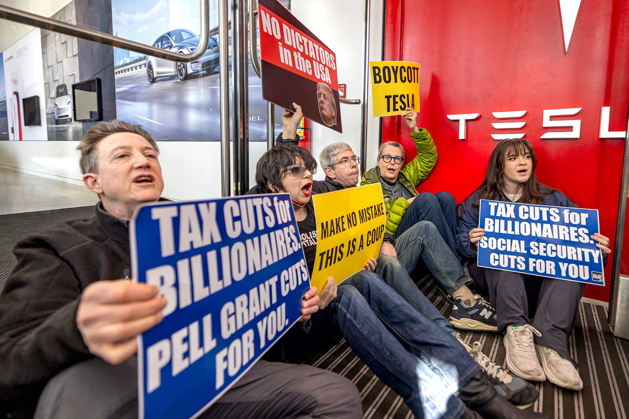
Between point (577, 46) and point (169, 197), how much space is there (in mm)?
2685

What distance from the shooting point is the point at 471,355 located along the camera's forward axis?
4.44 feet

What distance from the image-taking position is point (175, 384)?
568mm

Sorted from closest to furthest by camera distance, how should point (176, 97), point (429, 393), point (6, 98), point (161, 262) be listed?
point (161, 262) → point (429, 393) → point (6, 98) → point (176, 97)

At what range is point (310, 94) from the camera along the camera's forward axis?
1.89 meters

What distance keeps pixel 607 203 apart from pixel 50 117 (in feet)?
9.72

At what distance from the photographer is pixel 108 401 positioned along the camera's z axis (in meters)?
0.64

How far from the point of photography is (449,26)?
101 inches

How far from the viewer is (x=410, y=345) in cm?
118

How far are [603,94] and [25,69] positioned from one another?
2954mm

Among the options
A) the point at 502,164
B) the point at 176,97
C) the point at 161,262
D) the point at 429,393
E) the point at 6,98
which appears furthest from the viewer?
the point at 176,97

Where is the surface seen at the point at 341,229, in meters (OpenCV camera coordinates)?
(0.10, 0.07, 1.22)

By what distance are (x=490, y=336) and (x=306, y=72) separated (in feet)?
5.40

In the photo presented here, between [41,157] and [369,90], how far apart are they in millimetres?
2509

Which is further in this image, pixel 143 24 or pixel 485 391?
pixel 143 24

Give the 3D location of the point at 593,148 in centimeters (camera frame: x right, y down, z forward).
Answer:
(169, -37, 209)

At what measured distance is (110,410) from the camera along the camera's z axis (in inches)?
24.9

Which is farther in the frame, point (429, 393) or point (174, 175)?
point (174, 175)

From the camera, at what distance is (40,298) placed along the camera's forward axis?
0.68 meters

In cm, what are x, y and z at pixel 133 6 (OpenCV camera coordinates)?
(-79, -89, 153)

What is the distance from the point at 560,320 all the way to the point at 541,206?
1.77ft

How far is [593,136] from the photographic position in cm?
208

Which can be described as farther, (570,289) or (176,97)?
(176,97)
